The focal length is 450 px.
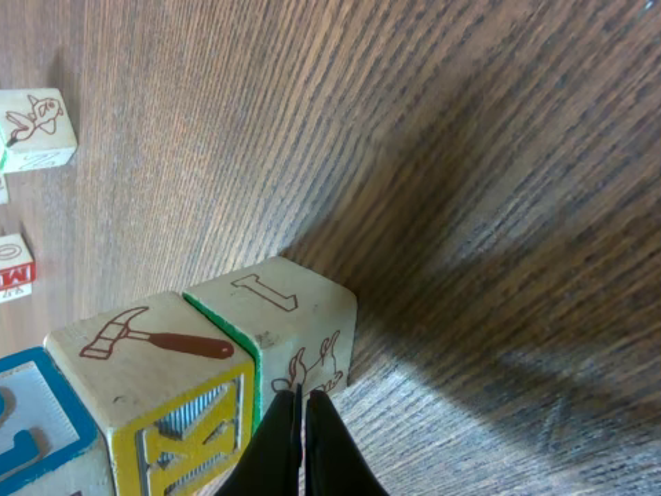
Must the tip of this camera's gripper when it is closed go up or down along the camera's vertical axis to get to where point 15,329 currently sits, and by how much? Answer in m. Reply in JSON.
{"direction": "down", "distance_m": 0.062}

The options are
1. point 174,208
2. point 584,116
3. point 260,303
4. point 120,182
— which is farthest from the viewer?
point 120,182

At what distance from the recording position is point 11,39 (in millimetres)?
238

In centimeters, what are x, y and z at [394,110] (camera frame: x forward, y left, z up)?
(8.7, -1.2, 2.6)

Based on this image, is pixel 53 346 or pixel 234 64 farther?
pixel 234 64

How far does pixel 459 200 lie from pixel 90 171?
0.187 metres

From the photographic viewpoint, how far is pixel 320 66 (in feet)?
0.317

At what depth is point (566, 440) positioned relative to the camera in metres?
0.082

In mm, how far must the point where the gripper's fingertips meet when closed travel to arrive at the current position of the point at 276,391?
7

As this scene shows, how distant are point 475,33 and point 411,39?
0.012 metres

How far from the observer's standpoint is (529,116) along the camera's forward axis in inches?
2.82

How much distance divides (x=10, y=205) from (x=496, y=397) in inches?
15.76

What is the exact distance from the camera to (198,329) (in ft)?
0.304

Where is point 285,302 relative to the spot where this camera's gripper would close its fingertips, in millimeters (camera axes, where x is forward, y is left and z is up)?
(6, 4, 22)

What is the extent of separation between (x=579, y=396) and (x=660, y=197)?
0.035 meters

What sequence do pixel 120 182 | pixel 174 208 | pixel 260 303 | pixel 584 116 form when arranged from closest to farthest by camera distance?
pixel 584 116 → pixel 260 303 → pixel 174 208 → pixel 120 182

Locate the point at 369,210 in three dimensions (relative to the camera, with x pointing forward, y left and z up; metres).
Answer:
(0.098, -0.008, 0.008)

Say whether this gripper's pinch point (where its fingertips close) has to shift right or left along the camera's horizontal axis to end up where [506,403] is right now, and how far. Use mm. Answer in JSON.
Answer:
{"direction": "right", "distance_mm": 40}

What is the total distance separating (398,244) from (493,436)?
43mm

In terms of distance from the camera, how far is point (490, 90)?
0.074 metres

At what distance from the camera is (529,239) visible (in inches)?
3.02

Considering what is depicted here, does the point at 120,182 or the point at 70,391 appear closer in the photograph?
the point at 70,391

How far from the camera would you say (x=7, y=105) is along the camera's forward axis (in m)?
0.188

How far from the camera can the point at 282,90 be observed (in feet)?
0.347

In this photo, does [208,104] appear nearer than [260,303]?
No

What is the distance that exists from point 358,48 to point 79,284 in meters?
0.250

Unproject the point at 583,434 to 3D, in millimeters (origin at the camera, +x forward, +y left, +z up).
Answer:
(79, -43, -32)
